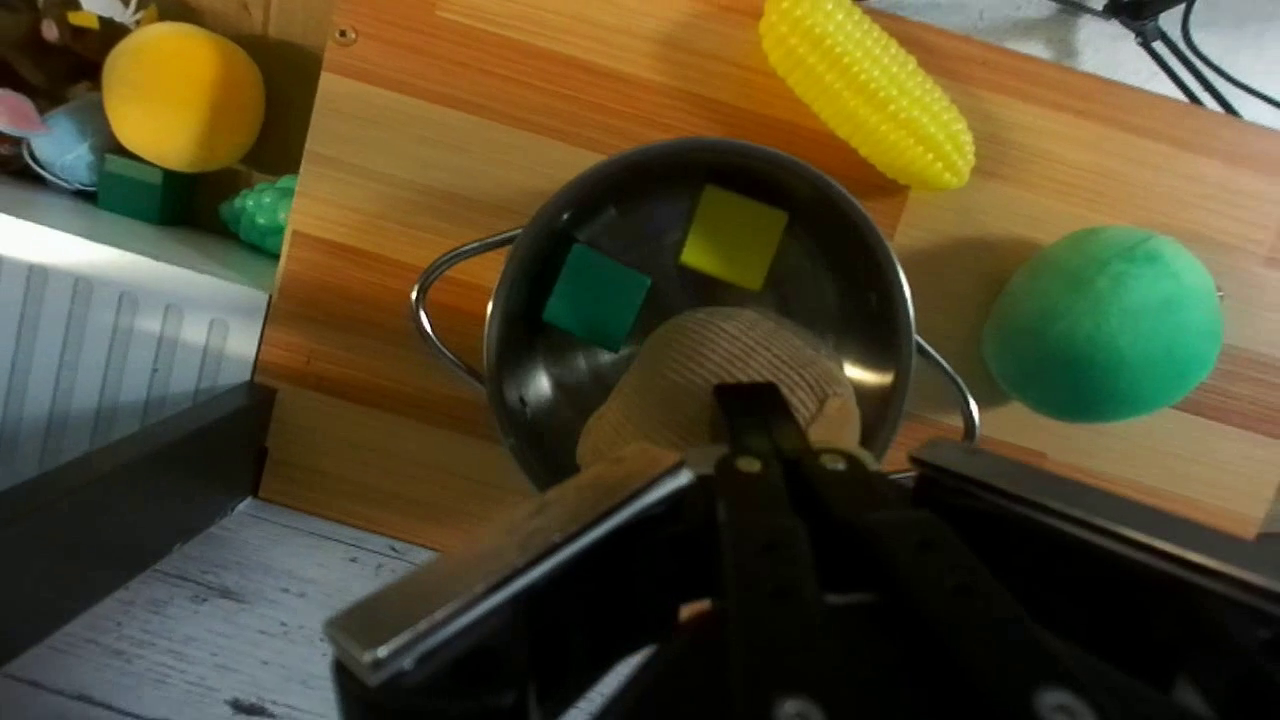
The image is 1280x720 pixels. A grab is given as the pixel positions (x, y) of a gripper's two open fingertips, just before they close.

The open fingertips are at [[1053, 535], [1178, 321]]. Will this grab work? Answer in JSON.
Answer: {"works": false, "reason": "finger_hits_object"}

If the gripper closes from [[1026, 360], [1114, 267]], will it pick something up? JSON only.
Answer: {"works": false, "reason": "too_narrow"}

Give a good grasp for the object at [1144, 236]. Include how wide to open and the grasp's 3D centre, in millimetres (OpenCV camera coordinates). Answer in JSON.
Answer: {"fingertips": [[1034, 438], [1130, 198]], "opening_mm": 90, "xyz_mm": [158, -13, 263]}

